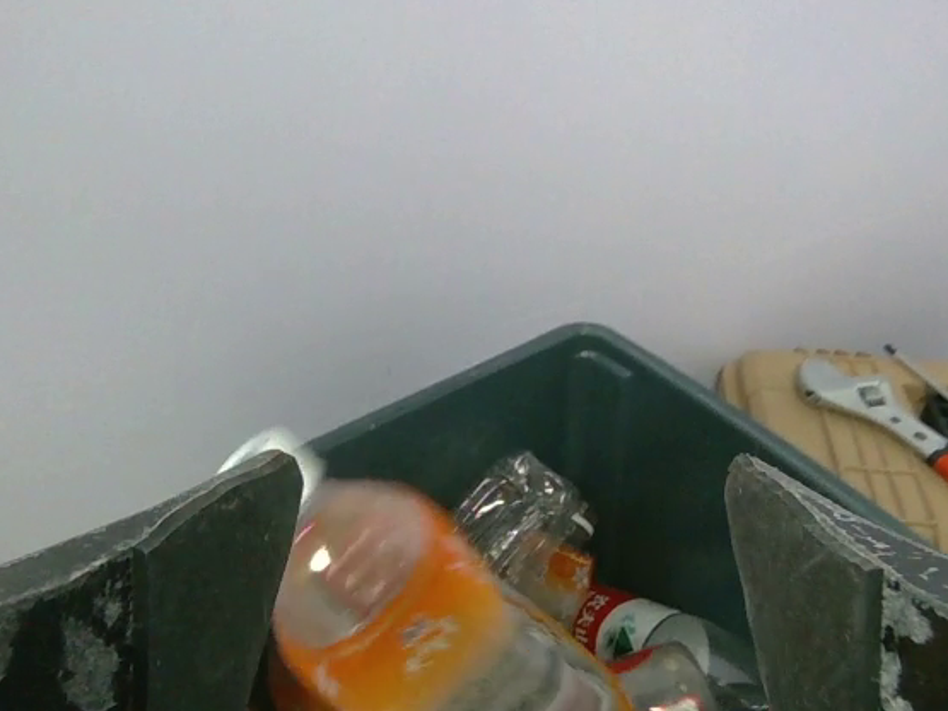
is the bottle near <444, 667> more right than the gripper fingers Nope
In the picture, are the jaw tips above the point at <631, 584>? Yep
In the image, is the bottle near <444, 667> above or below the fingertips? Below
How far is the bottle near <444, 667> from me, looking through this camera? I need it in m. 0.246 m
